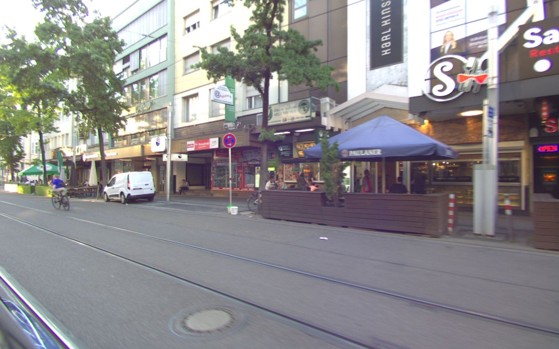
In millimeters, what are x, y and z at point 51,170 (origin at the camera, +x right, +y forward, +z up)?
(-24935, 33569, 404)

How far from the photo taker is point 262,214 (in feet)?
37.9

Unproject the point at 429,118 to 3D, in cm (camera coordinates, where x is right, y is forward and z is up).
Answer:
(545, 1128, 199)

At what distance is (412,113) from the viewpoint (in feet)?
41.8

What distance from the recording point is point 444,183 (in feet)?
39.4

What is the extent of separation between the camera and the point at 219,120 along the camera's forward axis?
20.8 m

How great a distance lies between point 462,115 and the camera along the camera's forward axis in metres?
10.7

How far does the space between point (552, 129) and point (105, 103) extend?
74.7 feet

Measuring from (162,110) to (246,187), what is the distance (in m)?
11.1

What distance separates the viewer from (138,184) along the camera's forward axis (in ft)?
59.5

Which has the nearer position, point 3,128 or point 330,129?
point 330,129

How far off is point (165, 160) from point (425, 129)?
16.5 meters

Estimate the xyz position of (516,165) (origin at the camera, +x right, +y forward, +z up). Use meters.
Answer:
(9.04, 11.87, 0.32)

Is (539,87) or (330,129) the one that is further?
(330,129)

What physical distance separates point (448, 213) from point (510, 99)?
3.94 meters

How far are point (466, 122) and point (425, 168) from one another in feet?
12.0

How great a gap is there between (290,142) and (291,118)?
323 cm

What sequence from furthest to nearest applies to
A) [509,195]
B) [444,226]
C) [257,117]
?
1. [257,117]
2. [444,226]
3. [509,195]

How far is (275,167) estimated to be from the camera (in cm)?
1753

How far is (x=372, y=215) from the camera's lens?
8.80 m

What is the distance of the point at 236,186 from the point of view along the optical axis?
19687 millimetres

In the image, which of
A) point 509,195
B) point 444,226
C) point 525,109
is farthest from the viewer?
point 525,109

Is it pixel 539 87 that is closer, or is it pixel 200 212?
pixel 539 87
